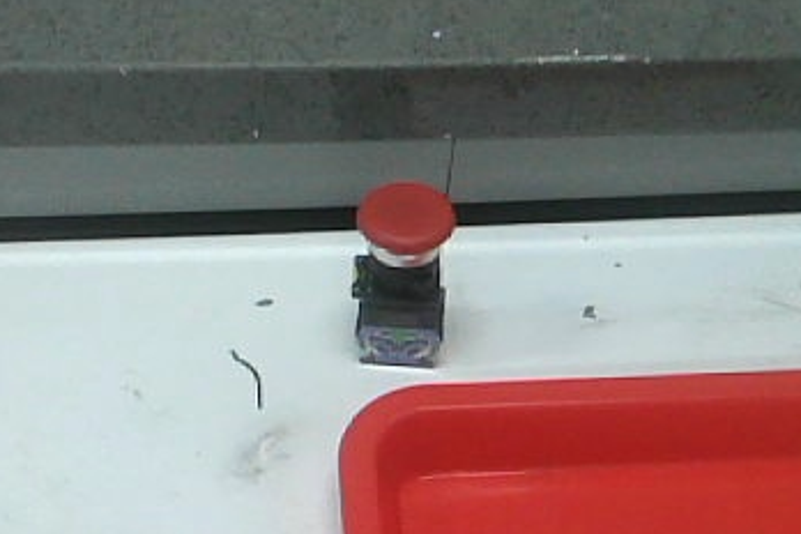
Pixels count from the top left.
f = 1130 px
The width across the red button works out to 0.04 m.
The distance from the camera to the red button is 0.44 m.
